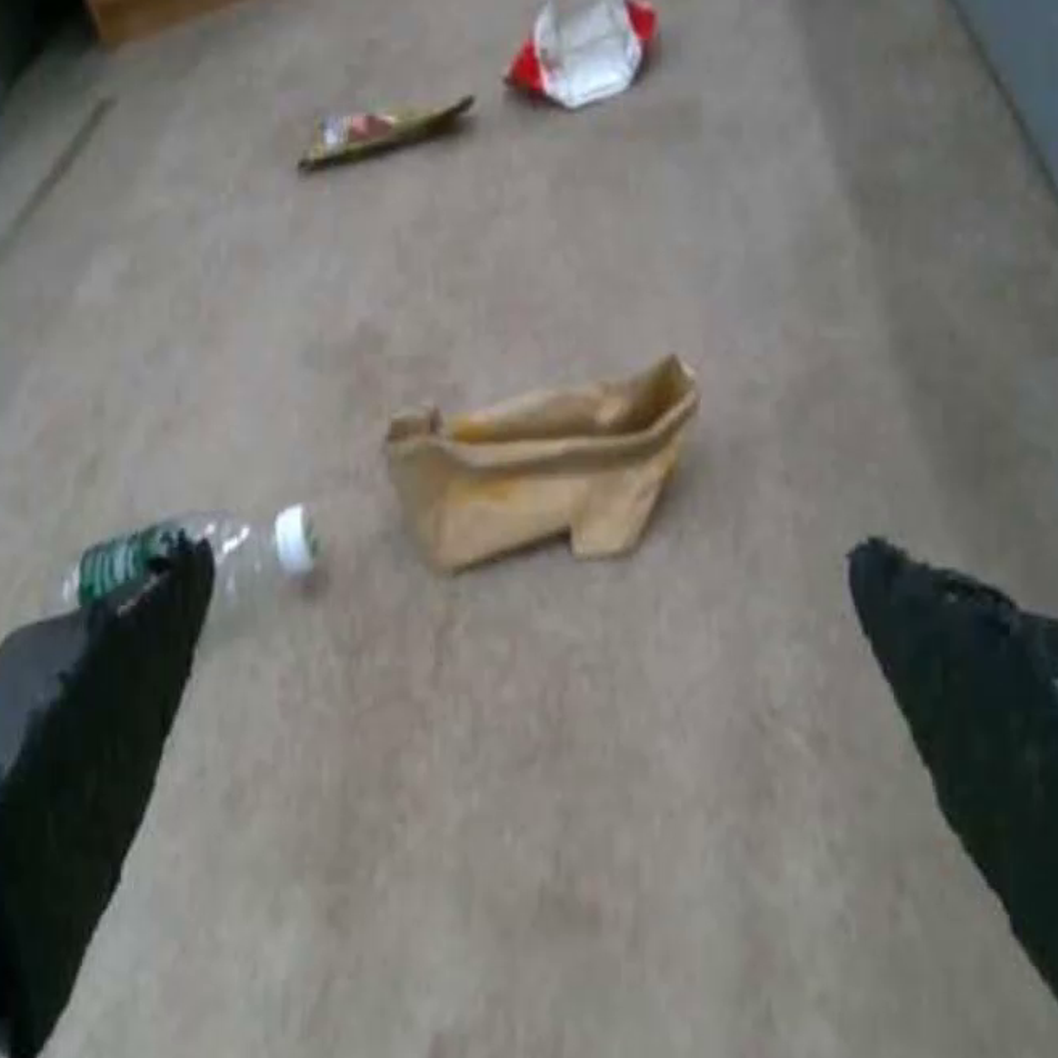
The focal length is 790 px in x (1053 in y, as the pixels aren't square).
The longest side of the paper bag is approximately 6.7 inches.
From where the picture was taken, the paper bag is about 18.6 inches away.
